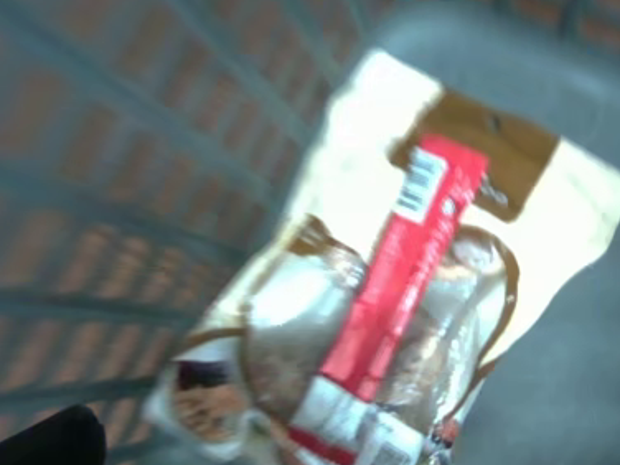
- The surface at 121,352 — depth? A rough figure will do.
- Approximately 23cm.
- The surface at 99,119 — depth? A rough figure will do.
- Approximately 17cm.
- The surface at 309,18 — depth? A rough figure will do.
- Approximately 24cm.
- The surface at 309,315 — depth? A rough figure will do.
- Approximately 26cm.
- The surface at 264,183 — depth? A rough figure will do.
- Approximately 27cm.
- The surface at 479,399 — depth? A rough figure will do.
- Approximately 25cm.
